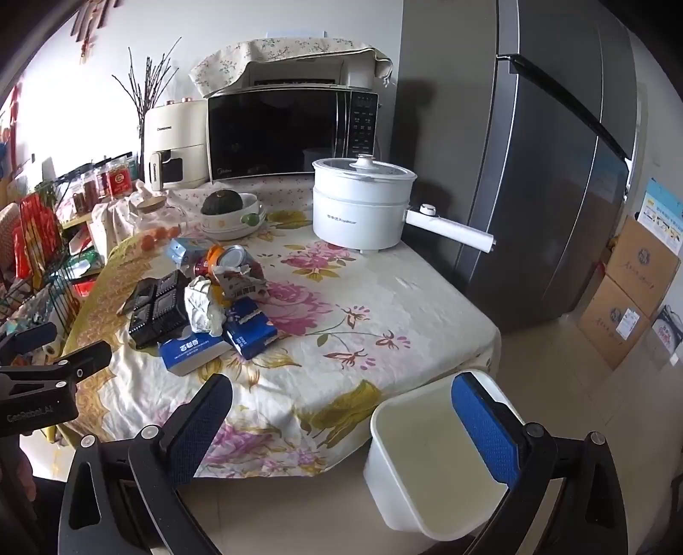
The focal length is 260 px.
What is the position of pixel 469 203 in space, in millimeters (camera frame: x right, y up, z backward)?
(298, 229, -540)

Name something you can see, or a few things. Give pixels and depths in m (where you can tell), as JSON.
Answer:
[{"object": "fridge", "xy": [555, 171]}, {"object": "black tray", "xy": [158, 312], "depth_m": 0.306}, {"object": "white bin", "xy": [427, 461], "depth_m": 0.418}]

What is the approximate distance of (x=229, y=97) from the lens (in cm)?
45.5

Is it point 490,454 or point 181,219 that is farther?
point 181,219

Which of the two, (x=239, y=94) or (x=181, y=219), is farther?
(x=181, y=219)

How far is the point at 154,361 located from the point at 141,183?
2.284ft

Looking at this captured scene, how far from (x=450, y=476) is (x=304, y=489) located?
0.292m

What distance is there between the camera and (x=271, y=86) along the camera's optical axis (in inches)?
18.77

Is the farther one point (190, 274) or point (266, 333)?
point (190, 274)

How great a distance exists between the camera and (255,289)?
15.20 inches

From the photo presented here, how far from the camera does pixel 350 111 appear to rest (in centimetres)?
55.1

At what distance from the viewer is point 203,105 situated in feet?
1.731

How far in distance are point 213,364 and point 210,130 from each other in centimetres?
56.9

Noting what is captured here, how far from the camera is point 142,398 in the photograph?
0.246 m

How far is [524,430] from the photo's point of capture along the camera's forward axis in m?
0.062

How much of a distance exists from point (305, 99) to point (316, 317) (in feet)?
1.782

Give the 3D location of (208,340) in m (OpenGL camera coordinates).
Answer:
(-0.179, -0.052, -0.313)

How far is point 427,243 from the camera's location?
75.0 centimetres
